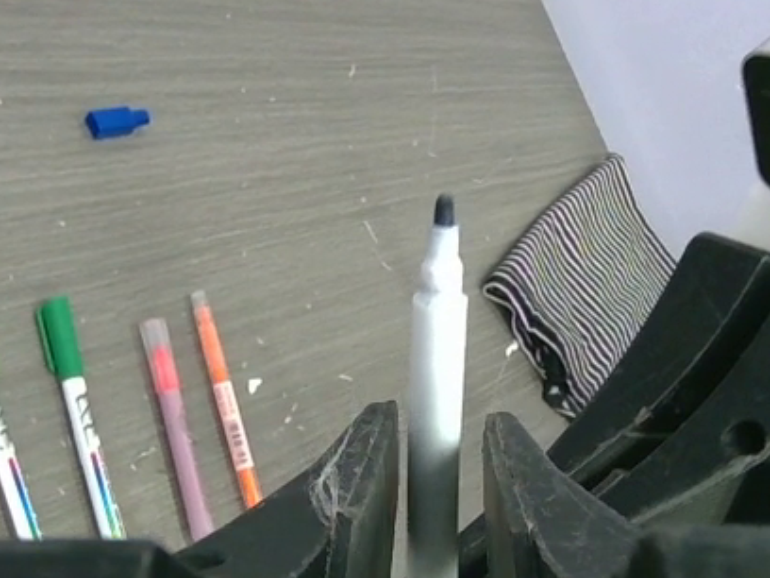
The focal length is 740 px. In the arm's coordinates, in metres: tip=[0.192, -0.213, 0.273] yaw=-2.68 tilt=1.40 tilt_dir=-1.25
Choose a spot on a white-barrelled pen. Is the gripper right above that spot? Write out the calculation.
White-barrelled pen: at (440, 303)
Going straight down, the gripper lands at: (52, 565)
Gap right in the image ≈ -0.024 m, after correcting for the viewing angle (in raw pixels, the point is right of the landing spot)
Gap up in the image ≈ 0.004 m
Image right, in the arm's axes = (cos(yaw), sin(yaw)) = (cos(-2.68), sin(-2.68)) = (-0.895, -0.445)
Image up, in the arm's axes = (-sin(yaw), cos(yaw)) = (0.445, -0.895)
Move = gap right * image right + gap up * image up = -0.024 * (-0.895, -0.445) + 0.004 * (0.445, -0.895) = (0.023, 0.007) m
Target = tip + move = (0.192, -0.213) + (0.023, 0.007) = (0.215, -0.206) m
Length of the move = sqrt(0.023^2 + 0.007^2) = 0.024 m
Lined up (within 0.02 m)? 0.024 >= 0.02, so no
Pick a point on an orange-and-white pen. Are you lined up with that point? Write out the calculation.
Orange-and-white pen: at (210, 344)
Going straight down, the gripper lands at: (52, 565)
Gap right in the image ≈ 0.053 m
Gap up in the image ≈ 0.122 m
Image right, in the arm's axes = (cos(yaw), sin(yaw)) = (cos(-2.68), sin(-2.68)) = (-0.895, -0.445)
Image up, in the arm's axes = (-sin(yaw), cos(yaw)) = (0.445, -0.895)
Move = gap right * image right + gap up * image up = 0.053 * (-0.895, -0.445) + 0.122 * (0.445, -0.895) = (0.007, -0.133) m
Target = tip + move = (0.192, -0.213) + (0.007, -0.133) = (0.199, -0.346) m
Length of the move = sqrt(0.007^2 + (-0.133)^2) = 0.133 m
Lined up (within 0.02 m)? 0.133 >= 0.02, so no
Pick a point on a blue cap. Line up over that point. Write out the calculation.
Blue cap: at (106, 123)
Going straight down, the gripper lands at: (52, 565)
Gap right in the image ≈ -0.028 m, after correcting for the viewing angle (in raw pixels, the point is right of the landing spot)
Gap up in the image ≈ 0.228 m
Image right, in the arm's axes = (cos(yaw), sin(yaw)) = (cos(-2.68), sin(-2.68)) = (-0.895, -0.445)
Image up, in the arm's axes = (-sin(yaw), cos(yaw)) = (0.445, -0.895)
Move = gap right * image right + gap up * image up = -0.028 * (-0.895, -0.445) + 0.228 * (0.445, -0.895) = (0.127, -0.192) m
Target = tip + move = (0.192, -0.213) + (0.127, -0.192) = (0.319, -0.405) m
Length of the move = sqrt(0.127^2 + (-0.192)^2) = 0.230 m
Already lined up (within 0.02 m)? 0.230 >= 0.02, so no
